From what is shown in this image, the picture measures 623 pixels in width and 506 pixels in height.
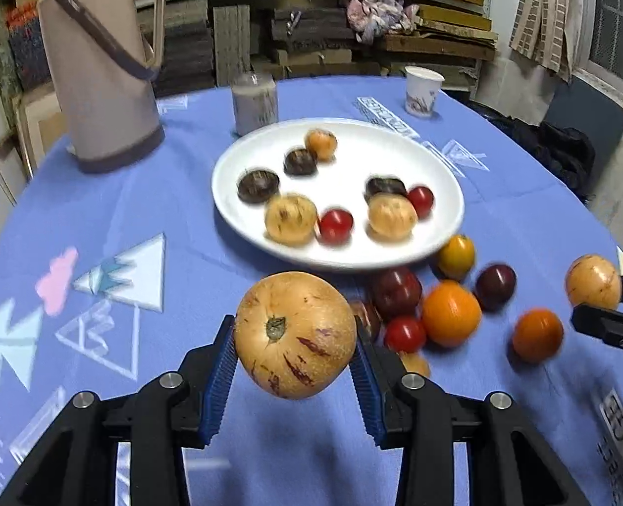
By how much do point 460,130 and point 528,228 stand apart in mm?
260

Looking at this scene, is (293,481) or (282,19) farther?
(282,19)

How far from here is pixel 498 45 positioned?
3.881ft

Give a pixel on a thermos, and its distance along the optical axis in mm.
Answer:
[104,68], 271 mm

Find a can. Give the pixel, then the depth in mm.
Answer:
[255, 103], 376 mm

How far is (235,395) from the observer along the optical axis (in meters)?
0.185

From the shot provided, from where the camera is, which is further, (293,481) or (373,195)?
(373,195)

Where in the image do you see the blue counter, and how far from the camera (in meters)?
(133, 206), 0.314 meters

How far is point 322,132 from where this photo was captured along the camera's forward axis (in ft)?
1.120

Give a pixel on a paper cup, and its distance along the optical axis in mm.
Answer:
(423, 90), 467 mm

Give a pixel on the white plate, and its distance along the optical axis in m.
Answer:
(445, 186), 0.308 m

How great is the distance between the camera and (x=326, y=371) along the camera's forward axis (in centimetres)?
9.1

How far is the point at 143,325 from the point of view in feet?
0.704

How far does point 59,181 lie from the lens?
1.174 feet

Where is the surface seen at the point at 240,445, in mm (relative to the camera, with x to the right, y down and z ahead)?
(-43, 122, 161)

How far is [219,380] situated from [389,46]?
1.483 meters

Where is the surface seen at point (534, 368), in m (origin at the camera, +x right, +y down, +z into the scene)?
(0.188, 0.097, 0.192)

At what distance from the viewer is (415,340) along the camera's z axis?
0.191 metres

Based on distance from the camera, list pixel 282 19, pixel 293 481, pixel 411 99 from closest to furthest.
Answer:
pixel 293 481 < pixel 411 99 < pixel 282 19

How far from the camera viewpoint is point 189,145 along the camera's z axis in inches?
16.22

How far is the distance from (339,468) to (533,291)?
0.242m

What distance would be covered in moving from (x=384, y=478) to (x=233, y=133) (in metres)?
0.461
